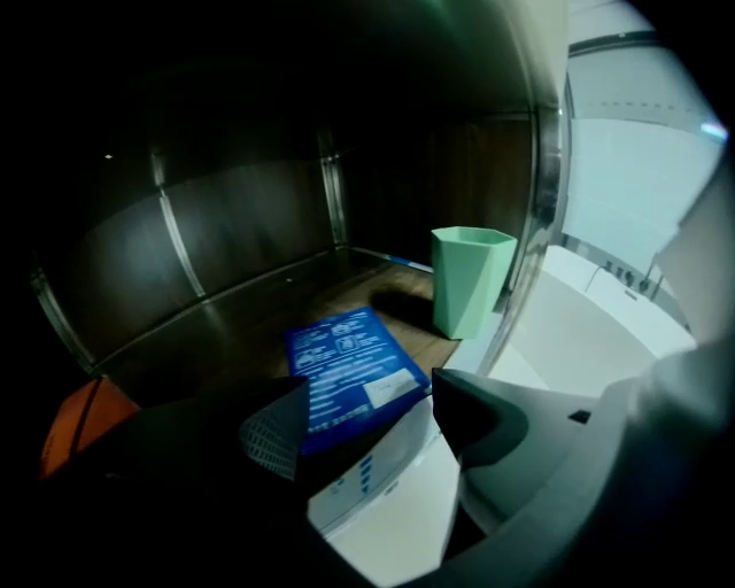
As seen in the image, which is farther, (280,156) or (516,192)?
(280,156)

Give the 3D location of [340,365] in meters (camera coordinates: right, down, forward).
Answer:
(-0.024, 0.061, 0.135)

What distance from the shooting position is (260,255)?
33.6 cm

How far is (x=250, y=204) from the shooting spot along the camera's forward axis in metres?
0.289

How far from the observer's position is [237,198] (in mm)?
266

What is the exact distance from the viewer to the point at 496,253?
100 mm

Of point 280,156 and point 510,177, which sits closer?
point 510,177

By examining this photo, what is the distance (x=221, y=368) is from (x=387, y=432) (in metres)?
0.176

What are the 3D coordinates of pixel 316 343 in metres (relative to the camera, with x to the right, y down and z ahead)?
(-0.051, 0.050, 0.158)

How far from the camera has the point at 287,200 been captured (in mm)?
336

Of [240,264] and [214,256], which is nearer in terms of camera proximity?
[214,256]

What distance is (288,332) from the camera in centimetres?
18.0

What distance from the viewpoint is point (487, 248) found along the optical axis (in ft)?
0.321

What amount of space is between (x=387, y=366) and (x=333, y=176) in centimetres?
43.5

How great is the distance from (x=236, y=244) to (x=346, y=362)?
0.336 metres

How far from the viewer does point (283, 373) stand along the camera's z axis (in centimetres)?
13.7

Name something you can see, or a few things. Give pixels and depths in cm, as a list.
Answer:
- shelf (219, 329): 19.7 cm
- blue packet (350, 365): 13.4 cm
- green cup (471, 283): 11.5 cm

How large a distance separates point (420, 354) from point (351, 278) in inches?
6.86
